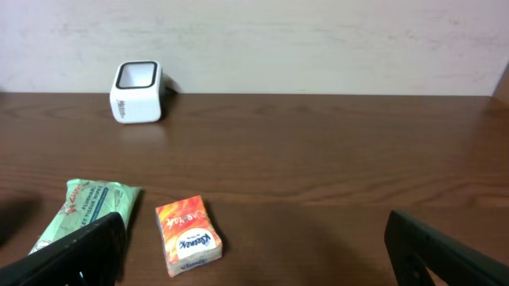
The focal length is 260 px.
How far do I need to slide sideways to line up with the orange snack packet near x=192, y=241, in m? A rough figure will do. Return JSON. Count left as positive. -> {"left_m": 0.06}
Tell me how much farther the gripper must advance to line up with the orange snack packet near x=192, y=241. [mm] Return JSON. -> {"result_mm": 109}
